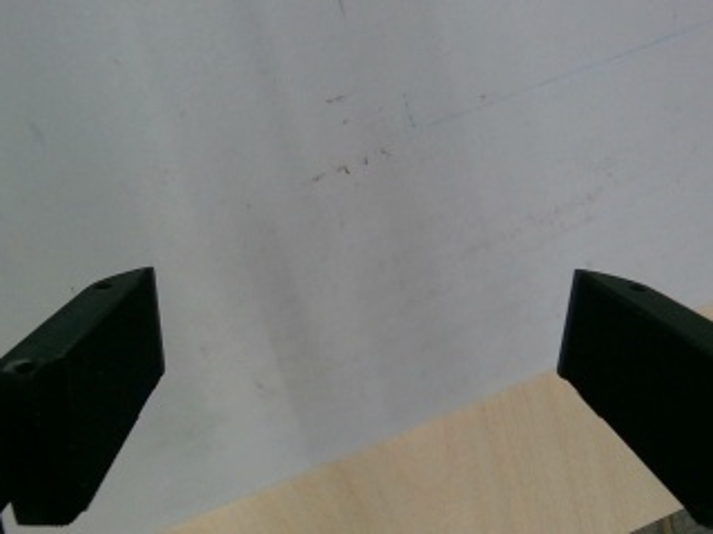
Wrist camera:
Let me check the distance from the point at (121, 219) to the point at (687, 472). Use inches.

7.0

Quick one: depth of the point at (243, 406) in inches?

7.7

Find the distance between the point at (448, 297) and the camera. Use inches.

8.3

In this picture, how far from the camera is the point at (411, 377) in inches?

8.3

Give the depth of the point at (65, 223) relative to the camera. Use inches.

6.8

camera to the point at (170, 96) distance pls
Use inches.

6.9

What distance separates the point at (687, 472) from the camera in inches?

3.0

Looking at this photo, what's the depth of the point at (121, 219) in inches?

7.0

